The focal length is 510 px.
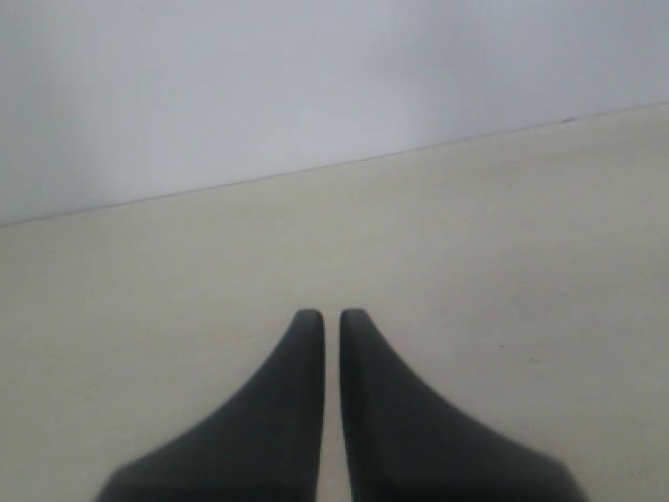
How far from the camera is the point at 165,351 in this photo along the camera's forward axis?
0.43m

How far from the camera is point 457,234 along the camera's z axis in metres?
0.50

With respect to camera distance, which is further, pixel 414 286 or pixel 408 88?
pixel 408 88

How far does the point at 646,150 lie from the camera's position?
0.58m

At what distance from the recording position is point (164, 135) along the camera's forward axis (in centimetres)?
65.3

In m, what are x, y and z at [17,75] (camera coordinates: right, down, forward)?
(-0.364, -0.176, 0.601)

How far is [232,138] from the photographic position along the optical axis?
0.66 m

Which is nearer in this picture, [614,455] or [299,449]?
[299,449]

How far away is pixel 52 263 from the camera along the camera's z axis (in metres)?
0.59

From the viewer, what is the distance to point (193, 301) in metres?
0.48

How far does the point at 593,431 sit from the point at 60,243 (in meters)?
0.60

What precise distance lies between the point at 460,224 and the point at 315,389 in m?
0.46

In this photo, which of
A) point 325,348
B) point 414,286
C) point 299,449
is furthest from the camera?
point 414,286

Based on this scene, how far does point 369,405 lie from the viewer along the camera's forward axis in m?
0.07

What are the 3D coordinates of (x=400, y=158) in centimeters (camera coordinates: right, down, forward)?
(9.1, -9.2, 68.1)

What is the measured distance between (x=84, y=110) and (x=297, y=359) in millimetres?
637

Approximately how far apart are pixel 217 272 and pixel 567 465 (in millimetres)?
347

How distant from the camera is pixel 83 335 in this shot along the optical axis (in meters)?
0.47

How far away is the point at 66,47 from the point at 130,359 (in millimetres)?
375

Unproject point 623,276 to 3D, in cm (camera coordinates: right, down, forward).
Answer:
(23.1, 3.9, 41.1)

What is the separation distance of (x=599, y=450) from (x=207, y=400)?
253 millimetres

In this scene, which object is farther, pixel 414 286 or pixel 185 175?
pixel 185 175

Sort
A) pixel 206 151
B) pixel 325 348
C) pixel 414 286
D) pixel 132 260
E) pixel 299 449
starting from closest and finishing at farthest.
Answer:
pixel 299 449, pixel 325 348, pixel 414 286, pixel 132 260, pixel 206 151
